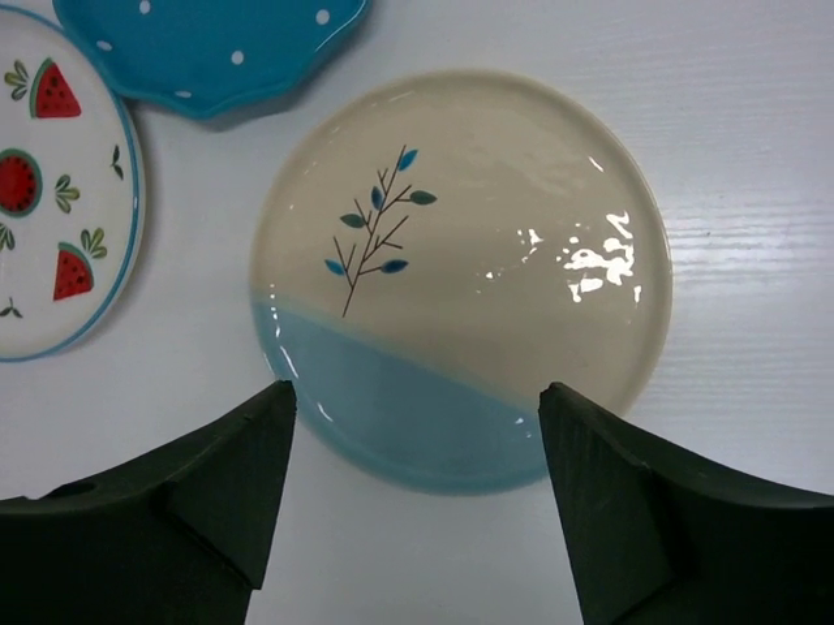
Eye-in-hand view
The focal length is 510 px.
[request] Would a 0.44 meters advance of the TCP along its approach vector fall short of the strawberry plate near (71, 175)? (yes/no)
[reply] No
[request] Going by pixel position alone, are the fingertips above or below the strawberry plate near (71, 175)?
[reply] Below
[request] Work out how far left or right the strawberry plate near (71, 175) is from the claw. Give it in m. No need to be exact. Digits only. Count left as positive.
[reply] 0.21
